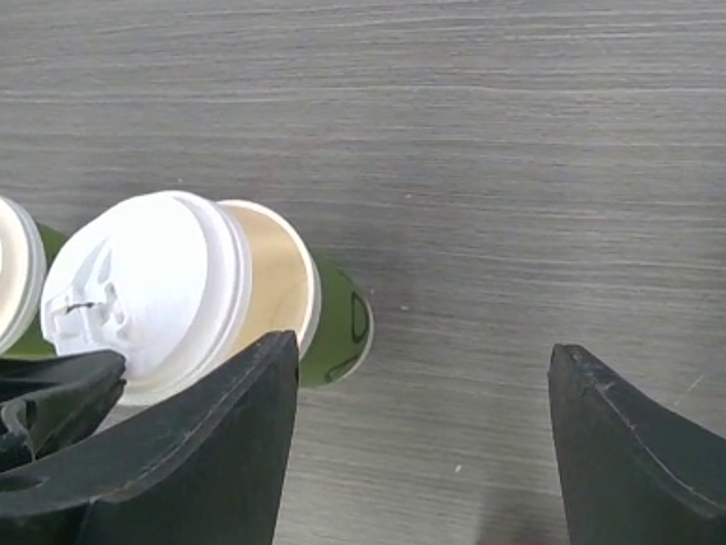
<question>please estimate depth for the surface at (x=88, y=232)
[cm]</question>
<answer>Looks like 30.9 cm.</answer>
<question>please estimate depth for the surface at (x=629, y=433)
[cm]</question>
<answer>Looks like 9.1 cm.</answer>
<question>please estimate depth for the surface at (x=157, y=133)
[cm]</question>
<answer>Looks like 49.1 cm.</answer>
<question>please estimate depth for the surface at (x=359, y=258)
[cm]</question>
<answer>Looks like 42.1 cm.</answer>
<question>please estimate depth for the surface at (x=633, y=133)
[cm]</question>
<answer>Looks like 37.7 cm.</answer>
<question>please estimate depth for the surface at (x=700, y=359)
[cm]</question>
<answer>Looks like 34.4 cm.</answer>
